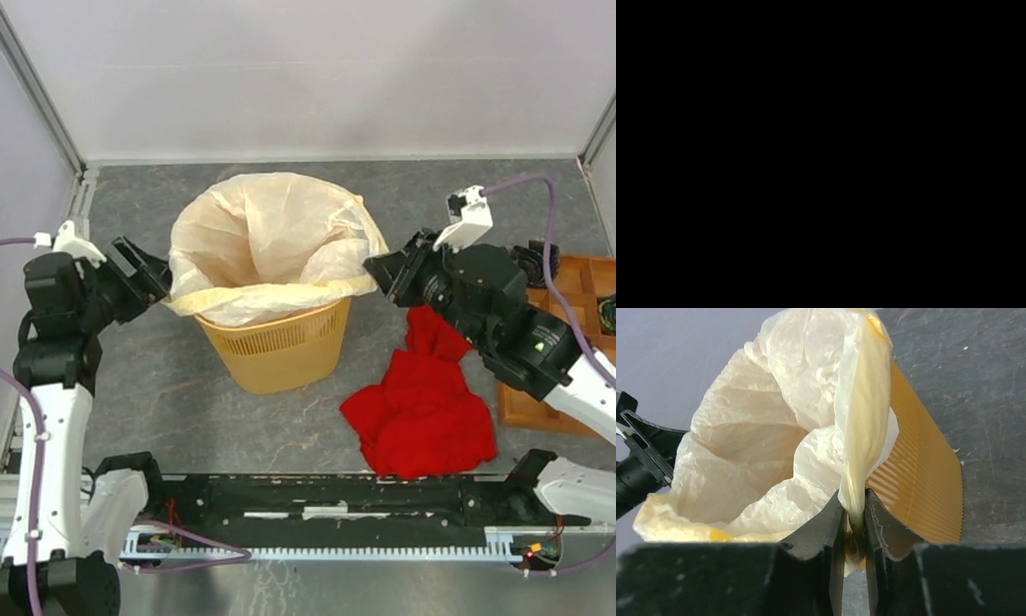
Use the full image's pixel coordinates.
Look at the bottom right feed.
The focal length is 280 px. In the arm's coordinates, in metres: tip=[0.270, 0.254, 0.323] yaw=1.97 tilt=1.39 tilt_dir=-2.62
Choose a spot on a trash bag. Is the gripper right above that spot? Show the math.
Trash bag: pixel (863, 417)
Going straight down, the gripper lands at: (988, 557)
Offset right in the image ≈ 0.024 m (measured parallel to the ground, though from here the point appears left of the landing spot)
Offset up in the image ≈ 0.024 m
Image right, in the arm's axes = (cos(yaw), sin(yaw)) = (cos(1.97), sin(1.97)) = (-0.389, 0.921)
Image up, in the arm's axes = (-sin(yaw), cos(yaw)) = (-0.921, -0.389)
Move = offset right × image right + offset up × image up = 0.024 × (-0.389, 0.921) + 0.024 × (-0.921, -0.389) = (-0.031, 0.013) m
Goal = tip + move = (0.270, 0.254) + (-0.031, 0.013) = (0.239, 0.267) m
Length of the move = √((-0.031)² + 0.013²) = 0.034 m
Lined up (within 0.02 m)? 0.034 ≥ 0.02, so no
